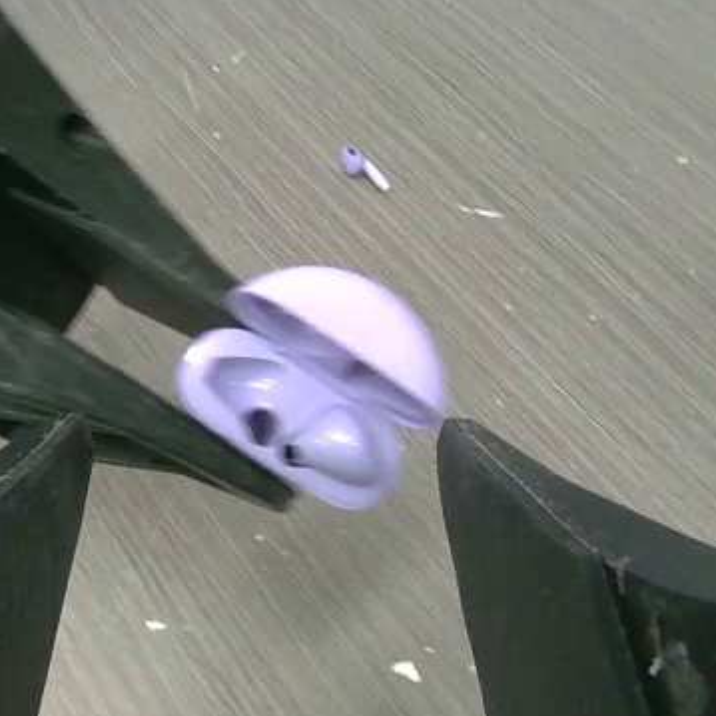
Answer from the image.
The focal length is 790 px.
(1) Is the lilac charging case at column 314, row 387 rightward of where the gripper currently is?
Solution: Yes.
